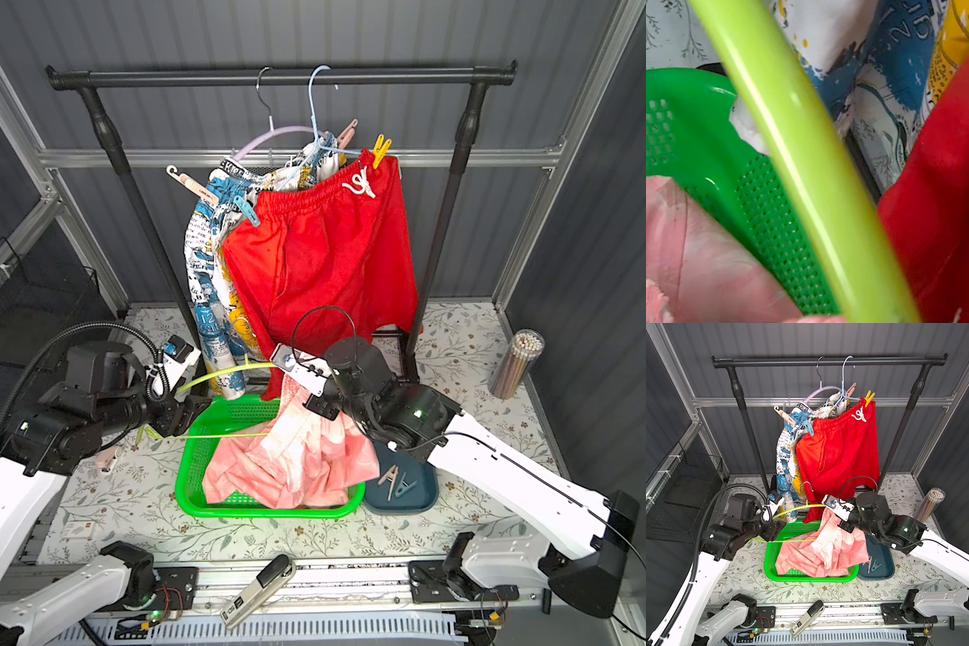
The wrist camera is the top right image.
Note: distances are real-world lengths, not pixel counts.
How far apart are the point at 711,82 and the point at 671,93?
0.028m

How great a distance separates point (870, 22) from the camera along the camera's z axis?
228mm

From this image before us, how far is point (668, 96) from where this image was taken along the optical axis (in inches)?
15.08

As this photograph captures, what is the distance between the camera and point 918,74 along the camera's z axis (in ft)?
0.947

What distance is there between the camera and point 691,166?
0.437 metres

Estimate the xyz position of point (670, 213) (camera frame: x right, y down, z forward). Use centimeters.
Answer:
(-9.0, 3.5, 36.9)

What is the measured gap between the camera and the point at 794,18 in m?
0.224

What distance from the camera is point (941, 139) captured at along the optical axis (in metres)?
0.178

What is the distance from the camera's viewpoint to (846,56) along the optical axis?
232mm

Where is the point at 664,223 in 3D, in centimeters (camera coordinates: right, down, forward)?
(-9.3, 4.2, 36.5)

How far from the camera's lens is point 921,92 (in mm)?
293

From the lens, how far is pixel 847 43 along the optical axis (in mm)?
223

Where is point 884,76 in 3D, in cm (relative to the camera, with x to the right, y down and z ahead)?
(5.7, -5.9, 32.6)
